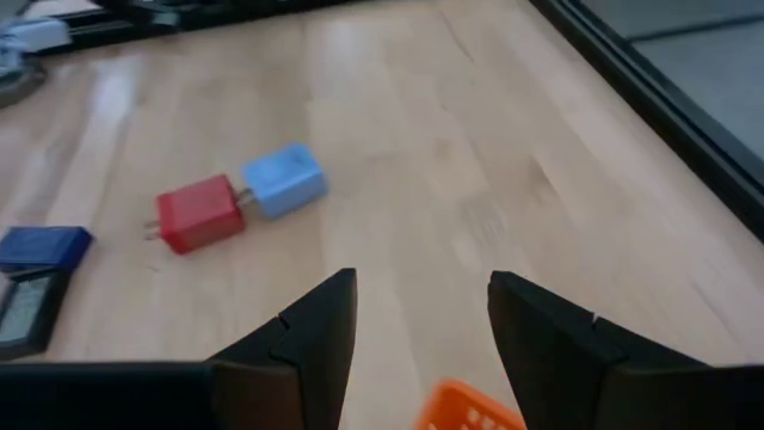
How far does the cube at <284, 179> sit to either side of the jaws?
A: left by 3 inches
B: right by 3 inches
Answer:
A
right shift needed to reach the red block?
A: No
B: Yes
Answer:
A
